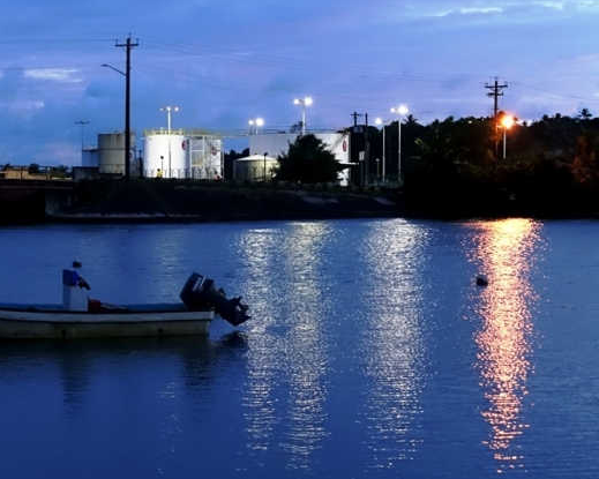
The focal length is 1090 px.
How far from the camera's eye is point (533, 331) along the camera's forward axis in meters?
29.7

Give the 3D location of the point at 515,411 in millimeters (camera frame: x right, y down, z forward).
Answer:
(3861, 3078, 19479)

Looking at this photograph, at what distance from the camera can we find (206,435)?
17.7 meters

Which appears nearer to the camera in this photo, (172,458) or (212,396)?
(172,458)

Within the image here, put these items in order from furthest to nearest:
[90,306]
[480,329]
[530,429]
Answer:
[480,329] > [90,306] > [530,429]

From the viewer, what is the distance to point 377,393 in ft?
69.3

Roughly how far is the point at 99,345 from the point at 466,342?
9.34m

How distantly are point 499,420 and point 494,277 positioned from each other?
91.5 feet

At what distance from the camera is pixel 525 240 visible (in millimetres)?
73217

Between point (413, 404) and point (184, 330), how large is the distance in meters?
7.98

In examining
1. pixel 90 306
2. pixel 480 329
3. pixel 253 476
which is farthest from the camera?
pixel 480 329

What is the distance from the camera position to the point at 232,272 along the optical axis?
154 ft

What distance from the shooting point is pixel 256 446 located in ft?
55.7

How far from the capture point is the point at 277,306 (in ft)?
116

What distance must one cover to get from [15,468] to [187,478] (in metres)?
2.61

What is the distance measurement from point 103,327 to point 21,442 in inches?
330

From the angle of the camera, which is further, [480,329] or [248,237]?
[248,237]

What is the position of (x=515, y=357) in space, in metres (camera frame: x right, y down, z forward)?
(5.06, 2.76, 25.52)

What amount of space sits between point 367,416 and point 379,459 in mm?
2942

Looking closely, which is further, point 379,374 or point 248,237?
point 248,237

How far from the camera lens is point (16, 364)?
77.7ft

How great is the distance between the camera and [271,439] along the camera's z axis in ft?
57.3

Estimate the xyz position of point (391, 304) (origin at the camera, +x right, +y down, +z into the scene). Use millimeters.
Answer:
(3099, 2171, 36501)
